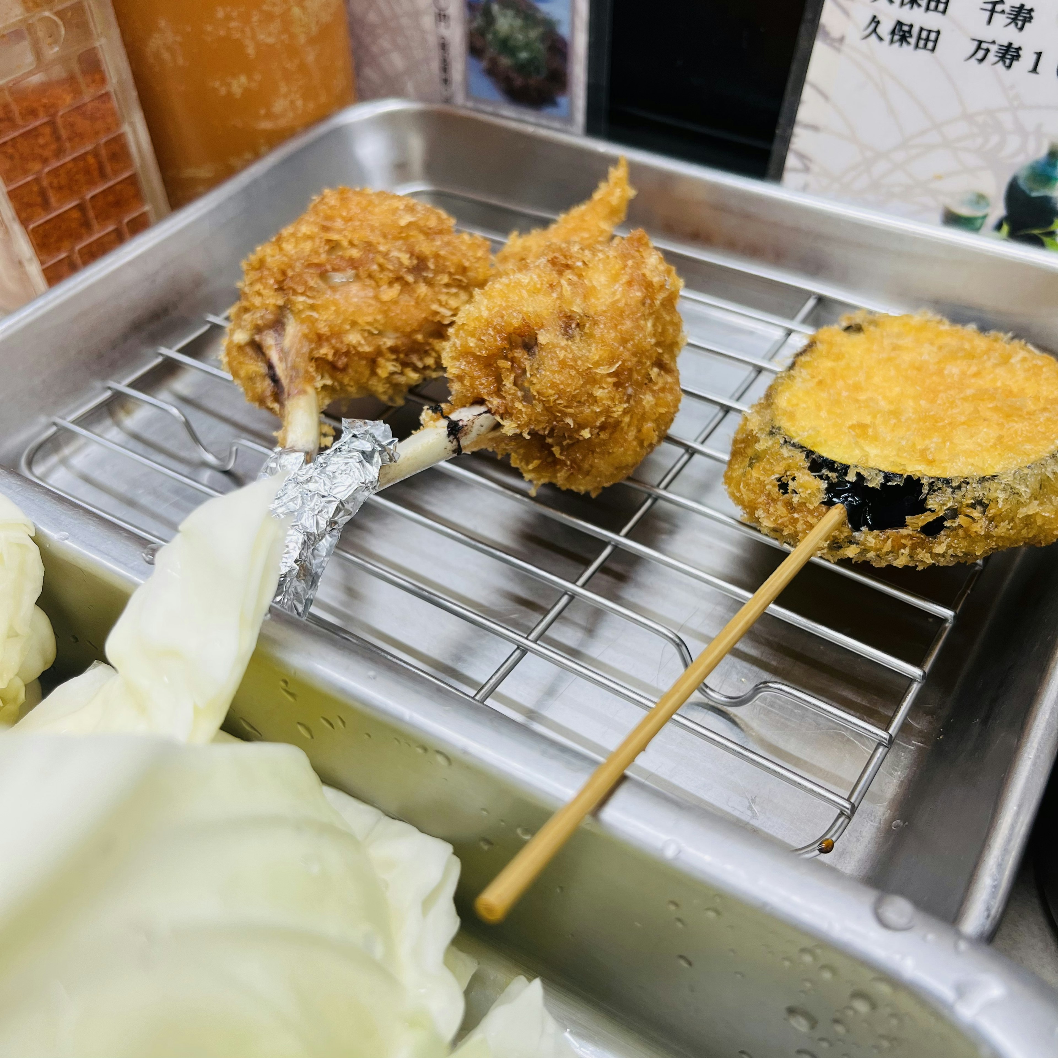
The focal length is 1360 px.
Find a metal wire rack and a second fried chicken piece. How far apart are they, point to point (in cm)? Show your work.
Metal wire rack: at (562, 517), depth ~ 29.9 cm
Second fried chicken piece: at (349, 306), depth ~ 29.5 cm
Offset across the image ~ 6.5 cm
Depth offset = 29.9 - 29.5 = 0.4 cm
Distance = sqrt(offset across the image**2 + depth offset**2) = sqrt(6.5**2 + 0.4**2) = 6.5 cm
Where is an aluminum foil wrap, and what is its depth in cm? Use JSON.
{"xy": [323, 504], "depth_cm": 26.4}
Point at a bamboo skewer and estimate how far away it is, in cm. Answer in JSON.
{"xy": [642, 732], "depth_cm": 21.5}
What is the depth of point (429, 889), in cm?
22.4
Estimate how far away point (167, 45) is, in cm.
34.4
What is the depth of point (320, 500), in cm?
26.4
